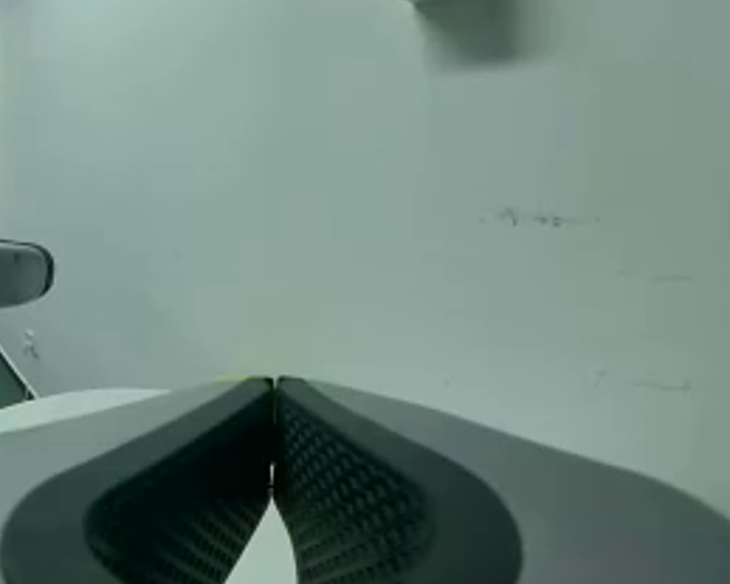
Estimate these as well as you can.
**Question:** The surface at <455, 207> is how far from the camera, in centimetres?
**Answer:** Approximately 44.0 centimetres.

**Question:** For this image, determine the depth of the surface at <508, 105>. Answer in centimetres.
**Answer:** 38.0 centimetres, roughly.

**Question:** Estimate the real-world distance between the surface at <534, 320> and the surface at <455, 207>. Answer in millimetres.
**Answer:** Straight line: 138 millimetres.

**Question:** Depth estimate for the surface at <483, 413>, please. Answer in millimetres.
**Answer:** Close to 487 millimetres.

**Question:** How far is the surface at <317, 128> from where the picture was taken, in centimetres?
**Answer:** I'd estimate 49.6 centimetres.

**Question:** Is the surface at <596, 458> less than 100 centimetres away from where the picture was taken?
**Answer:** Yes.

